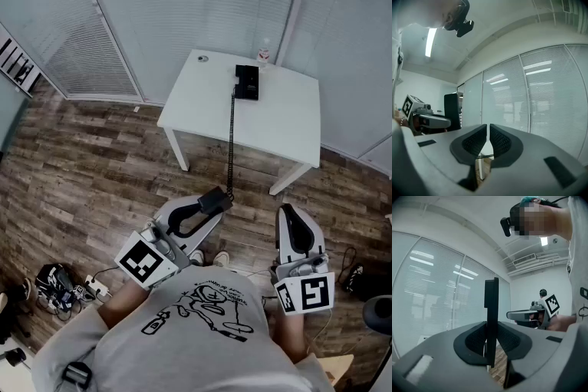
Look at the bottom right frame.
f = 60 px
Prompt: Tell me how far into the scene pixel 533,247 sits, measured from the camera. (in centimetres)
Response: Close to 164 centimetres.

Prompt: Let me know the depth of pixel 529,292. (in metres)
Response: It's about 2.18 metres away.

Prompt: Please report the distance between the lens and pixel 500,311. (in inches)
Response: That's 71 inches.

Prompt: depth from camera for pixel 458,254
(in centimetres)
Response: Pixel 458,254 sits about 103 centimetres away.

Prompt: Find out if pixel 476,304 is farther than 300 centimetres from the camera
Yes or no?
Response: no

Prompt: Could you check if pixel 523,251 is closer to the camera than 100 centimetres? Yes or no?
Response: no

